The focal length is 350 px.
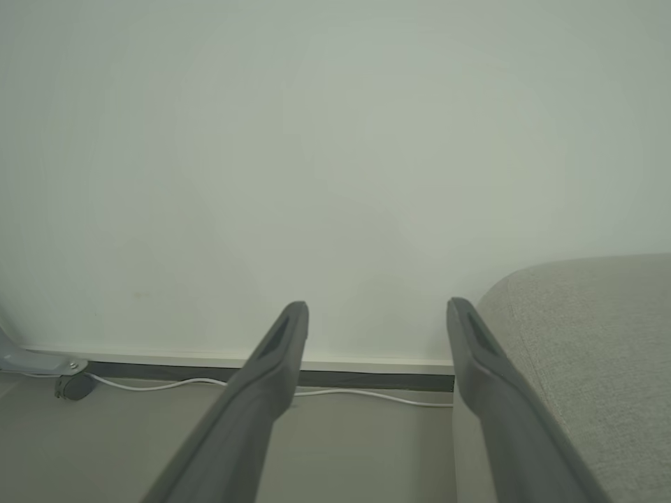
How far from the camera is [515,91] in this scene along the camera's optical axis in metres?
0.366

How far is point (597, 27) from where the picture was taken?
1.041 ft

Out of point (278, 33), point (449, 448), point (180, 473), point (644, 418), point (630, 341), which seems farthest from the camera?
point (449, 448)

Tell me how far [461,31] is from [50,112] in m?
0.550

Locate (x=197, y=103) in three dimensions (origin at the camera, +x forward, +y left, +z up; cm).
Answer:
(45.2, 17.6, 18.7)

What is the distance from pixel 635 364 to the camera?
18.4 centimetres

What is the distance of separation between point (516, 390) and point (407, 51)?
394mm

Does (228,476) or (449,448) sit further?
(449,448)

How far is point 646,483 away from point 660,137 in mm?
394

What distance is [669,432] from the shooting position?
0.145 m

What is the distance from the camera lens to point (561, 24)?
1.064 ft

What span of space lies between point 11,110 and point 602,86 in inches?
30.20

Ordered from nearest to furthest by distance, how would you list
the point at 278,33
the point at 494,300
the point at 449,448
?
1. the point at 494,300
2. the point at 278,33
3. the point at 449,448

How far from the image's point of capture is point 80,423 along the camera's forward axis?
0.667m

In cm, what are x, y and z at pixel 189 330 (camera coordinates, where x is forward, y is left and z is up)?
(67.0, 27.4, -14.9)

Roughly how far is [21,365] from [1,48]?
0.600 m

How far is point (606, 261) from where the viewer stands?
307 millimetres

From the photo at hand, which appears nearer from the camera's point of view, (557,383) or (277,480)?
(557,383)

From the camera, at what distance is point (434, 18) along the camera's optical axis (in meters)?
0.350

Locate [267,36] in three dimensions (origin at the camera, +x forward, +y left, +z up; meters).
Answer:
(0.396, 0.078, 0.244)

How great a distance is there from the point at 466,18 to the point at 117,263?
63.8cm

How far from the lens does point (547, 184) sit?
16.00 inches
